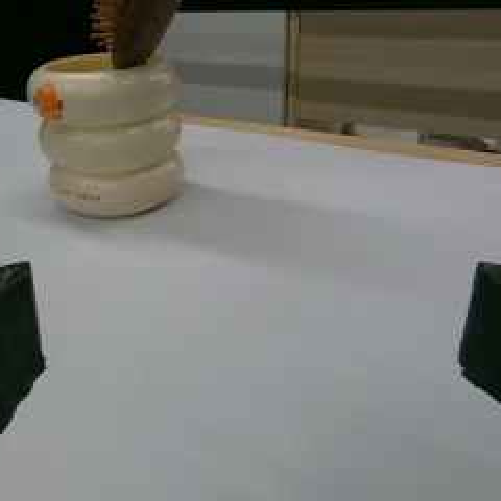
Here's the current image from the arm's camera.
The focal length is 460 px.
Sliding the hairbrush located at column 130, row 21 straight sideways out of the frame, which way is the shorter trip, left or right? left
After spinning the image half a turn, is the cream jar located at column 109, row 136 on the right-hand side? yes
Going from the bottom of the image toward the top, which do you get to later: the hairbrush located at column 130, row 21 or the cream jar located at column 109, row 136? the hairbrush
Which side of the frame, right or left, holds the hairbrush located at column 130, row 21? left
